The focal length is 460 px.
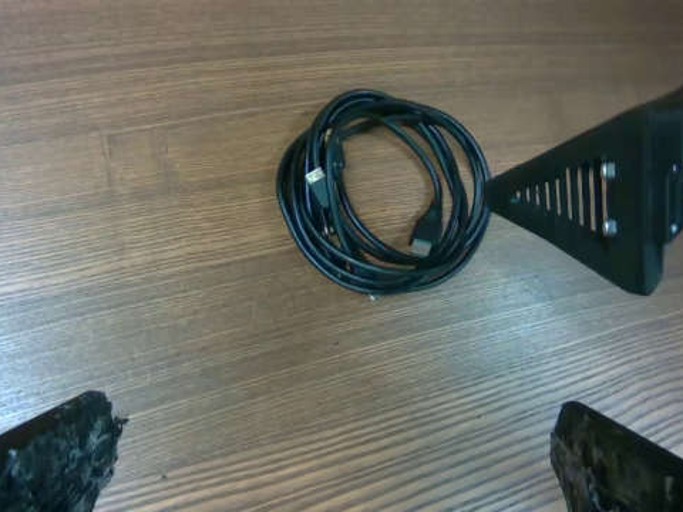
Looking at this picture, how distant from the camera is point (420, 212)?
359 millimetres

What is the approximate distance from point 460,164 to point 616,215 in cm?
22.0

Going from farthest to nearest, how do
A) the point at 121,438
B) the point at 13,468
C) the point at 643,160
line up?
the point at 121,438 → the point at 643,160 → the point at 13,468

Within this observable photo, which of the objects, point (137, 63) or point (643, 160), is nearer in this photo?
point (643, 160)

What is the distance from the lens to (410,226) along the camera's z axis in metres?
0.353

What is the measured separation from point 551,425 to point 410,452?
0.381 ft

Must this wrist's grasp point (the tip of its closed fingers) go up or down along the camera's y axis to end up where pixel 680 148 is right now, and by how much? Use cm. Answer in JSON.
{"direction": "up", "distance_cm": 6.9}

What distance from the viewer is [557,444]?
95 mm

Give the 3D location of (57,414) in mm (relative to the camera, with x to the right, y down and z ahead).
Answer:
(-49, 27, 78)

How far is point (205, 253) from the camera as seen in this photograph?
1.010 ft

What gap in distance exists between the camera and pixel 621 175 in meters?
0.162

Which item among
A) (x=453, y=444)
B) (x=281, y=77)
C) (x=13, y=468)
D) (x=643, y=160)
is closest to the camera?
(x=13, y=468)

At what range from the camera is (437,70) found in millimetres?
395

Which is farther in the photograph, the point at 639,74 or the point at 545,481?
the point at 639,74

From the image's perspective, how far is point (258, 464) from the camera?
287 millimetres

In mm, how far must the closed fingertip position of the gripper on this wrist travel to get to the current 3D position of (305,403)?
218

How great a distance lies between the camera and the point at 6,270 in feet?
0.900

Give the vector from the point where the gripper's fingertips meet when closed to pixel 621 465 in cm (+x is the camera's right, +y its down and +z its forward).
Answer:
(4.7, 0.0, -2.1)

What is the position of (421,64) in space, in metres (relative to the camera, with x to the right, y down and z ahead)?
(0.068, -0.163, 0.392)

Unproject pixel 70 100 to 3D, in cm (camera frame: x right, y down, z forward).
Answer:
(-18.3, -10.5, 30.8)

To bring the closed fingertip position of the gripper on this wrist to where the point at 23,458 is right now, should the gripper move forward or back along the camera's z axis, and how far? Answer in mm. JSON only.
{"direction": "back", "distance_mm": 27}

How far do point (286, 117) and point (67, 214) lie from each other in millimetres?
164

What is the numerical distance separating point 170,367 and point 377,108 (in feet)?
0.779

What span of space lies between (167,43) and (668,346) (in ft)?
1.553

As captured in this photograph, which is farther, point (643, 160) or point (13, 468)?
point (643, 160)

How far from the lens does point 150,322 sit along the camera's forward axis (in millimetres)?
289

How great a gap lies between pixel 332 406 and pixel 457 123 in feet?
0.784
